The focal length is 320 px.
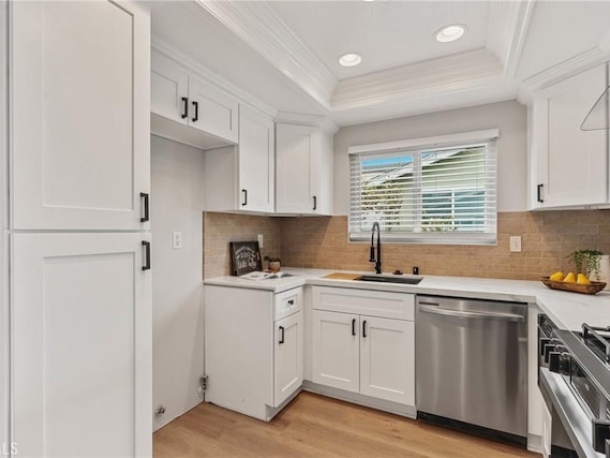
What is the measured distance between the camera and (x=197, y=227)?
2.42 metres

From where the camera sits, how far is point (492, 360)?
79.6 inches

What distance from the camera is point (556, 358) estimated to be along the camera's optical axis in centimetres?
121

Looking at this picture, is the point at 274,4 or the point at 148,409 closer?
the point at 148,409

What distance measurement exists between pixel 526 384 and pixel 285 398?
1.53 m

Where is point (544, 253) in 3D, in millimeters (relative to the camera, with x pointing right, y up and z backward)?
(1772, -182, -2443)

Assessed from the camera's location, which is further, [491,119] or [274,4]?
[491,119]

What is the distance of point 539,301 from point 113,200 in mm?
2173

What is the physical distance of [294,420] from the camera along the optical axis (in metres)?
2.24

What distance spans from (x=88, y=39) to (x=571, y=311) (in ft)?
7.60

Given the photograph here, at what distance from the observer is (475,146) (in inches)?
105

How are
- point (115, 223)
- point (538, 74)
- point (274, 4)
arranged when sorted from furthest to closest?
point (538, 74)
point (274, 4)
point (115, 223)

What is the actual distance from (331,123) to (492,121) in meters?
1.30

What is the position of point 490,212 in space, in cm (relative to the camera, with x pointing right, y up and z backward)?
(148, 13, -262)

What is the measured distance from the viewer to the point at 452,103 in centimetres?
258

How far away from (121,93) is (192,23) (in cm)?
57

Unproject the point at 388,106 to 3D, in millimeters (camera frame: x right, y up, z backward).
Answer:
(669, 979, -2614)

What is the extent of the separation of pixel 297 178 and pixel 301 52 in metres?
1.01

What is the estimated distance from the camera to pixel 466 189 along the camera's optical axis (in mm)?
2707

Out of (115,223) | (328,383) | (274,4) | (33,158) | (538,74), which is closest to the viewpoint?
(33,158)

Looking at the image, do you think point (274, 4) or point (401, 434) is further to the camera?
point (401, 434)

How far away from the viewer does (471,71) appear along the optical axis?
229 cm

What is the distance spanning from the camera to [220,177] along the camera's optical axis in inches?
94.7
